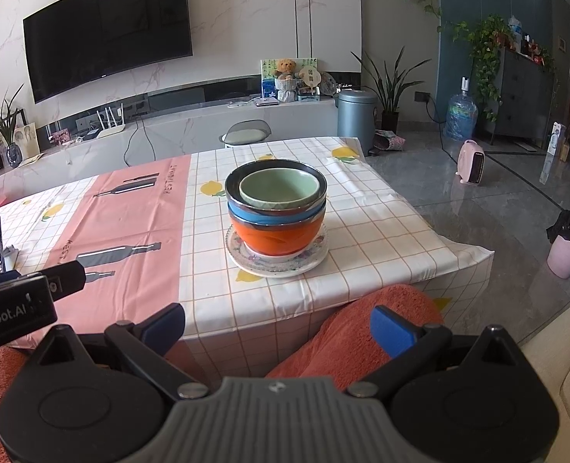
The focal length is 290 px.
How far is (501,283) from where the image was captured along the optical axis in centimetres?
81.5

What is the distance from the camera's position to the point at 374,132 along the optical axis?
1.65 m

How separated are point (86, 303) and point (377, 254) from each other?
0.42m

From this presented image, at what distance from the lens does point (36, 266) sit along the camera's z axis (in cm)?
37.1

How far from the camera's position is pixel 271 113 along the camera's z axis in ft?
5.43

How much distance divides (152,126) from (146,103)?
0.29 meters

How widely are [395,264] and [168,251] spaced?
0.32 metres

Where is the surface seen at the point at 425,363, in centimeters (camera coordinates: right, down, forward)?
(3.9, 3.6, 6.7)

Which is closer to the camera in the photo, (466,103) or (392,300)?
(392,300)

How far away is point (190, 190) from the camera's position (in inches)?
21.91

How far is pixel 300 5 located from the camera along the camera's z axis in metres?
1.48

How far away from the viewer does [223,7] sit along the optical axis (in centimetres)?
139.5

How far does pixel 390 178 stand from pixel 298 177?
1.21 meters

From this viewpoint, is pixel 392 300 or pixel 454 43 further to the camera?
pixel 454 43

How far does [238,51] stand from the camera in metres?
1.60

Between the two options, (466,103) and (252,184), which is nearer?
(252,184)

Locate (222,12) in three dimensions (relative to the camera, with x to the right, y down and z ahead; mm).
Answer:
(-383, -1385, 1413)

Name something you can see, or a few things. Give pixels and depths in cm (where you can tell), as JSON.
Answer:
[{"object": "pink bin", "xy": [568, 254]}, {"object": "orange bowl", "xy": [276, 238], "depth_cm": 34.7}, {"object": "pale green bowl", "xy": [279, 188], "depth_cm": 38.1}, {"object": "flowered plate", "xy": [314, 258], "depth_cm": 37.9}, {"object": "dark-rimmed bowl", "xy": [233, 182], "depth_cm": 36.0}, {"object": "blue bowl", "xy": [268, 217], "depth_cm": 32.8}]
